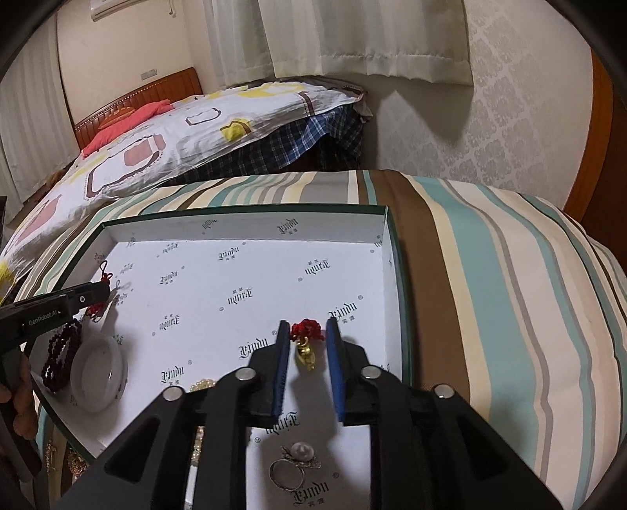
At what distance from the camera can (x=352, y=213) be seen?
17.1 cm

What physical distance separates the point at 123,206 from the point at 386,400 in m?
0.472

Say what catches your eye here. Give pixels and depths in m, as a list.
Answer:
- smaller red-knotted gold charm (306, 339): 0.135 m

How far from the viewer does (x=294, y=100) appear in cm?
59.2

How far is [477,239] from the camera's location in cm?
17.0

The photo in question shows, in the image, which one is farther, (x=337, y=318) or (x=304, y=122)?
(x=304, y=122)

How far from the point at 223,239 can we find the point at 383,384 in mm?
185

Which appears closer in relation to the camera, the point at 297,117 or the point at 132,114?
the point at 297,117

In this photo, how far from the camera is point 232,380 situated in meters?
0.074

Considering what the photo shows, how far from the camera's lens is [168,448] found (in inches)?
1.69

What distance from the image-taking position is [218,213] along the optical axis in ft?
0.629

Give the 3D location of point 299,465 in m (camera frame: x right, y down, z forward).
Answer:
(-0.003, 0.090, 0.083)

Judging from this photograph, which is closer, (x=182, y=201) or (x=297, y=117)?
(x=182, y=201)

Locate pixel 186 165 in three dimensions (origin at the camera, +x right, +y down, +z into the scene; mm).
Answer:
(-303, -261, 513)

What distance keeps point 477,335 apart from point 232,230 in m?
0.207

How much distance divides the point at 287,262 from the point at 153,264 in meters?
0.137

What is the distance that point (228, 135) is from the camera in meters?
0.541

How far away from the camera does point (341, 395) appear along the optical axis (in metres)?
0.071
